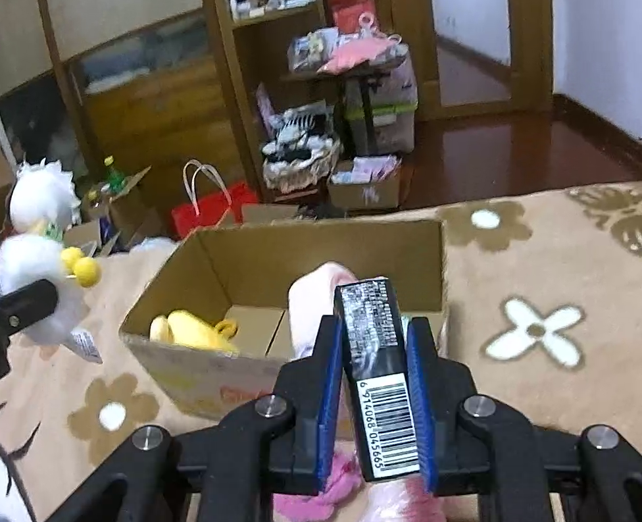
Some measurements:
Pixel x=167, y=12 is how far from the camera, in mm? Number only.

1123

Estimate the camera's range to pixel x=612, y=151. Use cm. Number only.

142.2

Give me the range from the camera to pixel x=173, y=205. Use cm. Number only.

163.0

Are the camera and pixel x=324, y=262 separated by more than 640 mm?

no

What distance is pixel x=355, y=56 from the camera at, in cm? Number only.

109.0

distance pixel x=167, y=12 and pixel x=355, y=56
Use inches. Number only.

26.7

